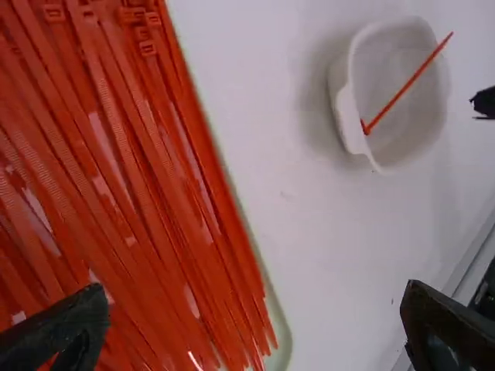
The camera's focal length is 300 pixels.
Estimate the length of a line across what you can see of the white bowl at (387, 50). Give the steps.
Actual size ≈ 14.6 cm
Opposite edges: (374, 24), (407, 161)
Apparent size = √((407 - 374)² + (161 - 24)²) = 141 px
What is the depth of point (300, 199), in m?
0.282
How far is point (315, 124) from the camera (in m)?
0.292
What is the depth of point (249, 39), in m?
0.243
